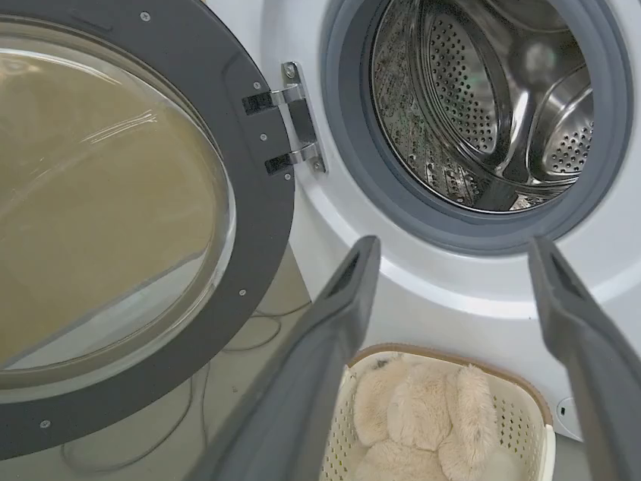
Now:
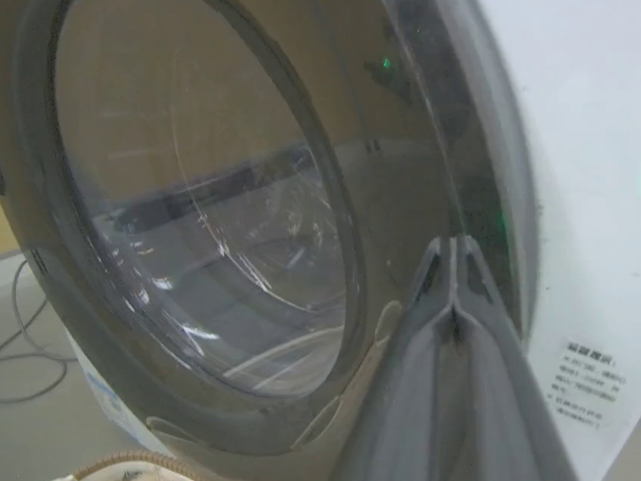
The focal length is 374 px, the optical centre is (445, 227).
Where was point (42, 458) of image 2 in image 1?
hidden
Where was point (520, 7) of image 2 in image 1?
out of view
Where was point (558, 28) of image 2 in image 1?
out of view
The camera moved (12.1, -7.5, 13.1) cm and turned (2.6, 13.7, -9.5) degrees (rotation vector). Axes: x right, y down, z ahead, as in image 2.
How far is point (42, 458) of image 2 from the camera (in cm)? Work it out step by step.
Same point in image 1: hidden, so can't triangulate
Depth ≈ 49.4 cm
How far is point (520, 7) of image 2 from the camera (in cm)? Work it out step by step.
Same point in image 1: out of view, so can't triangulate
Depth ≈ 12.2 cm
